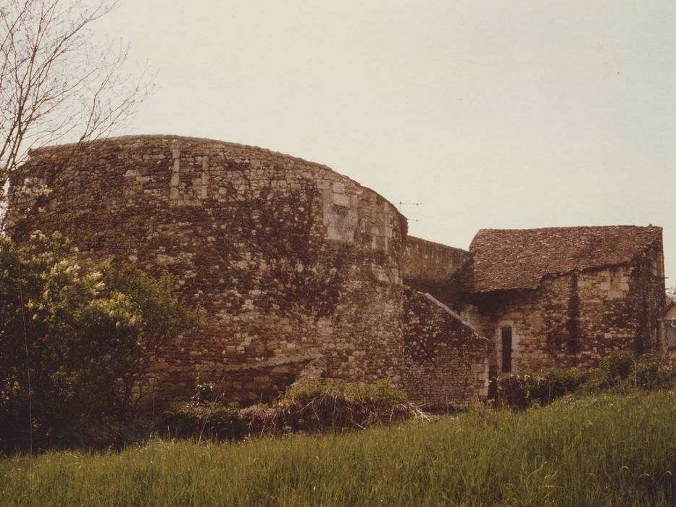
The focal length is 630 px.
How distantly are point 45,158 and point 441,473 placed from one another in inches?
420

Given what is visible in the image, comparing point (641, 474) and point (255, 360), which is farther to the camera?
point (255, 360)

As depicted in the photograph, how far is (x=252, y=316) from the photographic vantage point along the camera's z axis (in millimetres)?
11981

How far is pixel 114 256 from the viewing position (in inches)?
468

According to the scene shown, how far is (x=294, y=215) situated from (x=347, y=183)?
1.58 m

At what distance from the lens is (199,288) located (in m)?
11.8

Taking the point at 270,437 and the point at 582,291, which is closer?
the point at 270,437

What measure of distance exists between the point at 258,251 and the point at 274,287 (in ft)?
2.53

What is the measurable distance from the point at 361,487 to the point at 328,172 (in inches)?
355

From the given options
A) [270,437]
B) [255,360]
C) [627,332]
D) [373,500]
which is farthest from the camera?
[627,332]

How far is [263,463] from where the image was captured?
18.0ft

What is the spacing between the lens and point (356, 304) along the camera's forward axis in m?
13.4

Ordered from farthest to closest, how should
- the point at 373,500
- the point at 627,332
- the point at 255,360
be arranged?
the point at 627,332, the point at 255,360, the point at 373,500

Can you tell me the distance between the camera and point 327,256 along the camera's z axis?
42.7ft

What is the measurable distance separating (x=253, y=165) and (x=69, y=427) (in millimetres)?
6171

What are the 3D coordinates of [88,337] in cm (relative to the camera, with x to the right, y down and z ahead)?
(-341, 115, 859)

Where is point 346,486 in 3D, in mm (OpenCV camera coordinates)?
(68, 1821, 4915)

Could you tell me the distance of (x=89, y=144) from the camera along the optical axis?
12.1 m

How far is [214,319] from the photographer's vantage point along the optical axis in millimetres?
11789

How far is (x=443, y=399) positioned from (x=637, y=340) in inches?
415

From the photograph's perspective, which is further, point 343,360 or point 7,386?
point 343,360

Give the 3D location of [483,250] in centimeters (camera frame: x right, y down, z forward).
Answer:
(627, -14, 2711)

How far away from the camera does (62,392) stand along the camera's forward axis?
27.0ft
